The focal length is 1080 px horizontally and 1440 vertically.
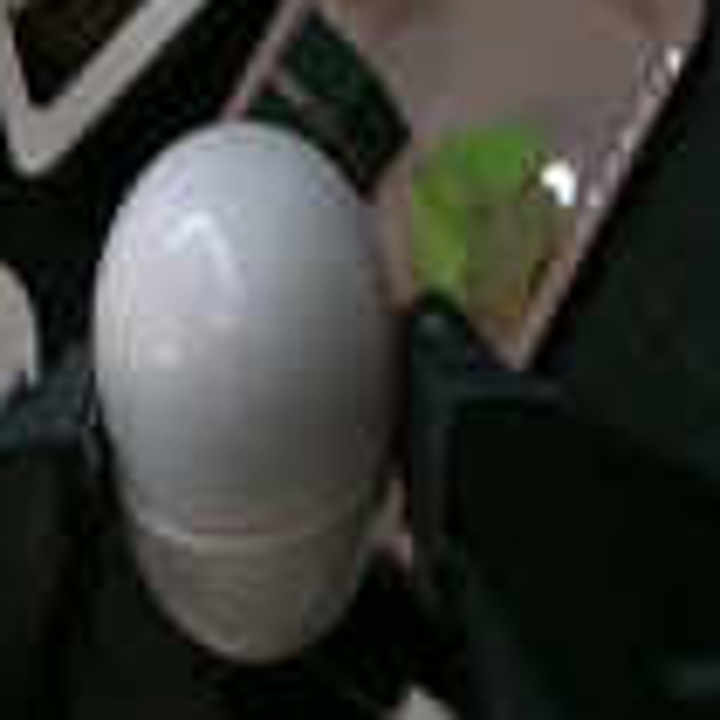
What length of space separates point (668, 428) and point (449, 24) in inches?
5.29

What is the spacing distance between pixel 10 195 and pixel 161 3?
4.53 inches

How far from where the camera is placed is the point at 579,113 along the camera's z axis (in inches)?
14.05

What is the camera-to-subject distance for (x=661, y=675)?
0.080 m

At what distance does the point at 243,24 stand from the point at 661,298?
191mm

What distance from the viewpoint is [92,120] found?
431 millimetres

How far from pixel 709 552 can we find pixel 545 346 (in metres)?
0.257

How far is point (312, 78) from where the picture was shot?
1.215ft

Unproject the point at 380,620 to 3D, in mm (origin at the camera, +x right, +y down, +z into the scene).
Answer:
(3, 34, 196)

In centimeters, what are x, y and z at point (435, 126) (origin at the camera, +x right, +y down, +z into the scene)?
(2.5, -6.1, 38.2)

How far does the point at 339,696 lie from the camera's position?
7.67 inches

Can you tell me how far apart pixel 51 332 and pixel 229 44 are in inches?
4.69

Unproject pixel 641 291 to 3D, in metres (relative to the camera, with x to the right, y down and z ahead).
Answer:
(0.083, -0.016, 0.337)

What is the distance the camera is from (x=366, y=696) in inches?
7.91

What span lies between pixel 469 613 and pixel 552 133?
253 millimetres

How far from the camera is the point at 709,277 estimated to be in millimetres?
329

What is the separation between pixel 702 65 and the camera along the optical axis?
34.5 cm

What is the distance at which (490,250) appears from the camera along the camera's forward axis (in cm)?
35.6
